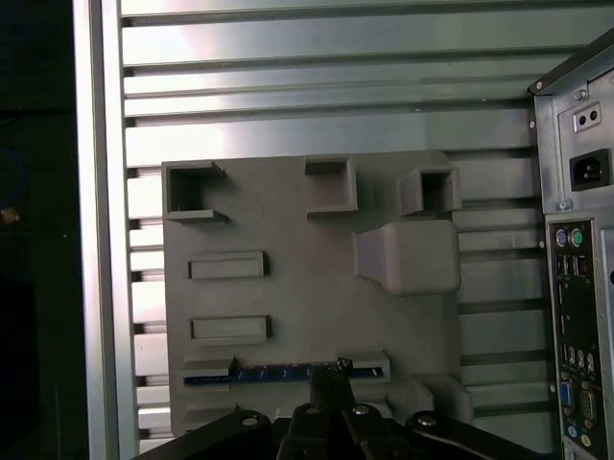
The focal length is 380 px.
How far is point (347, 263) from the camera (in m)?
0.283
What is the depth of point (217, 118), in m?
0.294
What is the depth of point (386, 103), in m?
0.294
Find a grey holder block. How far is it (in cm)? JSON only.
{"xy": [410, 256], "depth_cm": 14.6}
